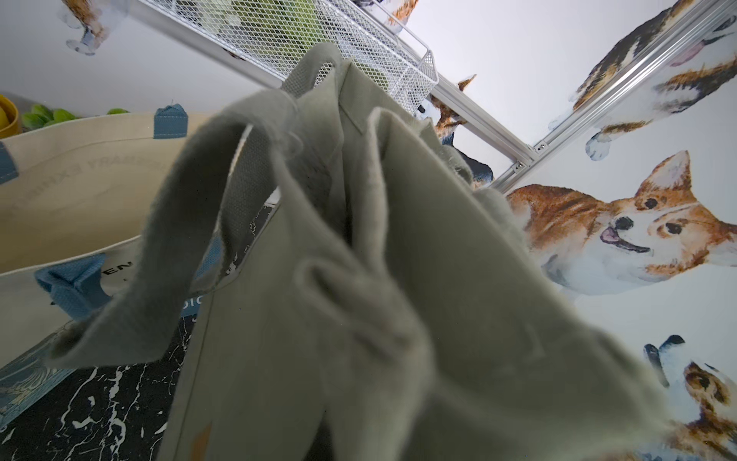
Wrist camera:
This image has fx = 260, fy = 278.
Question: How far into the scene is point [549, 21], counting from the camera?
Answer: Estimated at 46.0 cm.

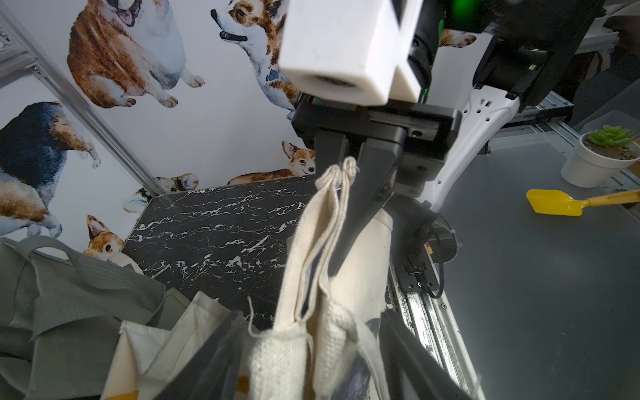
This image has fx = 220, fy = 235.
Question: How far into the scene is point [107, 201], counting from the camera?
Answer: Estimated at 63.5 cm.

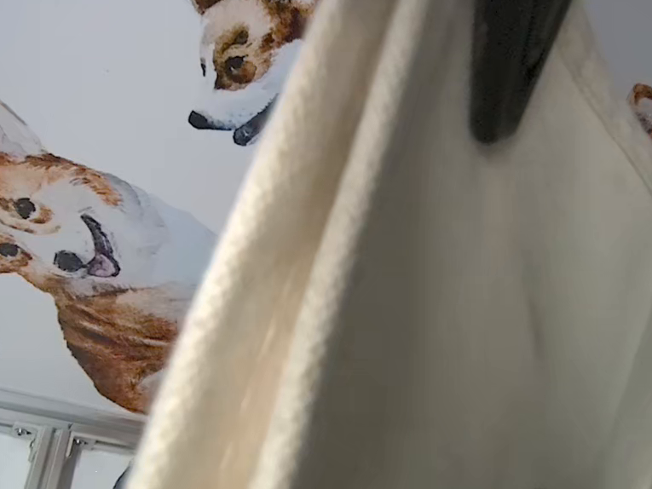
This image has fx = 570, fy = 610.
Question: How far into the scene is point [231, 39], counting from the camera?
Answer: Estimated at 42.7 cm.

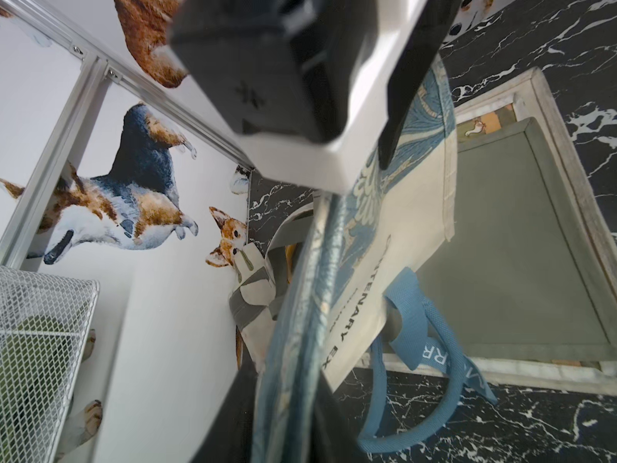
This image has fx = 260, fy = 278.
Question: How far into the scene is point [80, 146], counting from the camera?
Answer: Estimated at 42.5 cm.

